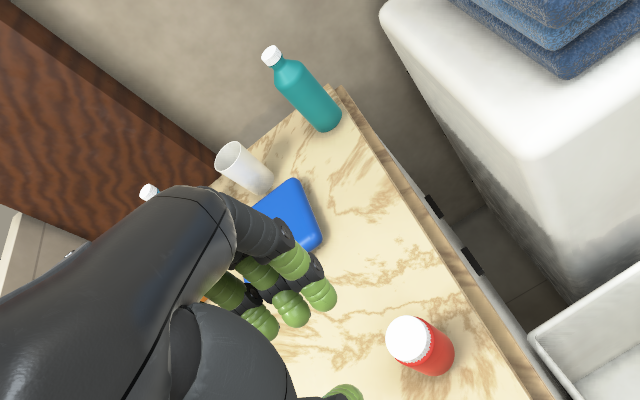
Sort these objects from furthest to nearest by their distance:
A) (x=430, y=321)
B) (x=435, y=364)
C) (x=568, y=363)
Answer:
(x=568, y=363) → (x=430, y=321) → (x=435, y=364)

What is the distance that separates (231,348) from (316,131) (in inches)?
31.28

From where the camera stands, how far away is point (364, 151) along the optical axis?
2.507ft

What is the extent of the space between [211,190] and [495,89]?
0.571 m

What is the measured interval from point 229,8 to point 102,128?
0.345 m

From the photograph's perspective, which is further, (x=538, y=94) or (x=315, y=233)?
(x=315, y=233)

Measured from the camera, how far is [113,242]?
10.0 cm

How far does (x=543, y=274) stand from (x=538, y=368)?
72.5 centimetres

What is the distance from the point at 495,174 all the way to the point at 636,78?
33.3 centimetres

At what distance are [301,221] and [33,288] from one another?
63.9cm

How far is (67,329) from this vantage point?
71 millimetres

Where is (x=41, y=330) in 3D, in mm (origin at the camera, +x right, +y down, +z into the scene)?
(-46, 22, 69)

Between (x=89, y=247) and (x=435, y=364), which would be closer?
(x=89, y=247)

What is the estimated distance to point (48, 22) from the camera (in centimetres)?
74.1

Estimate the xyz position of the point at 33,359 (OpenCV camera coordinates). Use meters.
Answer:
(-0.045, 0.025, 0.065)

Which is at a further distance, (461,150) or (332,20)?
(461,150)

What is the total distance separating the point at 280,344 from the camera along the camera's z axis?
66.7 cm

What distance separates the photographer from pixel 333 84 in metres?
1.005

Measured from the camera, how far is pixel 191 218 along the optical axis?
11.7 cm

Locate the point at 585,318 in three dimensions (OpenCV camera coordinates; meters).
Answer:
(0.504, 0.225, 0.788)

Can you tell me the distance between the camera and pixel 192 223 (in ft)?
0.380

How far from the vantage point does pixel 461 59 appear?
66.8cm

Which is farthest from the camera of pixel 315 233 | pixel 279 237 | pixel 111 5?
pixel 111 5
